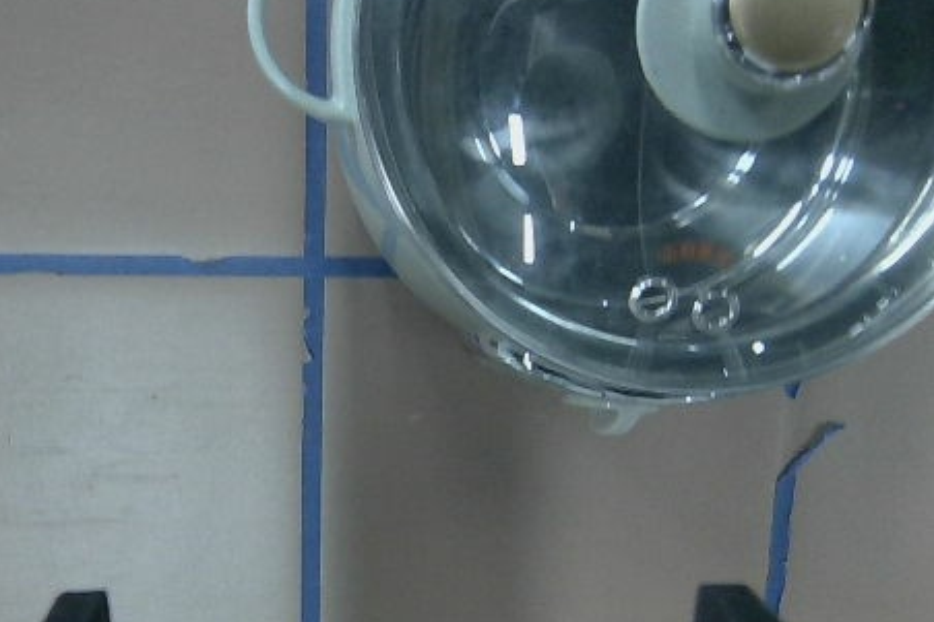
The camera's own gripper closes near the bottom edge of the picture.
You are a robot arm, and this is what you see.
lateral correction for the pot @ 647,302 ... Right.
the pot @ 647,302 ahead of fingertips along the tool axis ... 191 mm.
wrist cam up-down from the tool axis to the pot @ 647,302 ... Up 27 mm.
